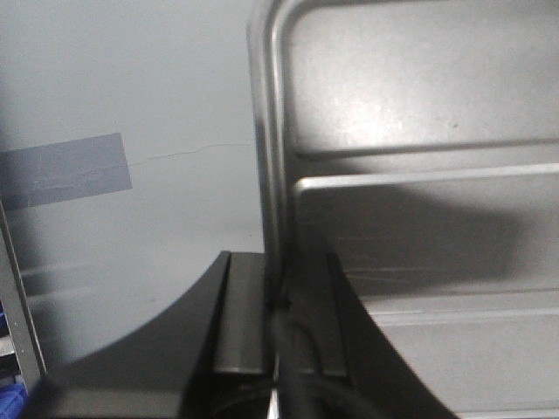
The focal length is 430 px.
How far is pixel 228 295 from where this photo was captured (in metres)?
0.094

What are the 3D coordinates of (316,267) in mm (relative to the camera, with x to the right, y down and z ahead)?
(11, 18, 102)

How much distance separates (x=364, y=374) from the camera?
6.6 cm

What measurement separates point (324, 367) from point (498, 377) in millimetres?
110

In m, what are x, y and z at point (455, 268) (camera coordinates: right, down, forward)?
(0.056, 0.024, 0.130)

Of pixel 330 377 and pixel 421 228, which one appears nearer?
pixel 330 377

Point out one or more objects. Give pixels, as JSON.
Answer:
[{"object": "thin crack", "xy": [192, 152]}]

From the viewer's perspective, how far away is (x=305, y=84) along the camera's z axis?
11.0 centimetres

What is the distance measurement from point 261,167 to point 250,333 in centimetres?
4.1

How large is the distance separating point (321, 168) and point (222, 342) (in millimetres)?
55

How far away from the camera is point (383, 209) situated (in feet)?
0.395

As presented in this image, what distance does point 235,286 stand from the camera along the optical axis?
9.8 cm

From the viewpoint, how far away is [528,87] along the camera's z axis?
113 mm

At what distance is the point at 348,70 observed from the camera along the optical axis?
11.0 centimetres

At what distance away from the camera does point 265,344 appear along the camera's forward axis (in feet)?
0.264

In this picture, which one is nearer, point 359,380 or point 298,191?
point 359,380

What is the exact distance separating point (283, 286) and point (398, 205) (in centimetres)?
4.4

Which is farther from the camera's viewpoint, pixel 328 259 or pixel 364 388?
pixel 328 259
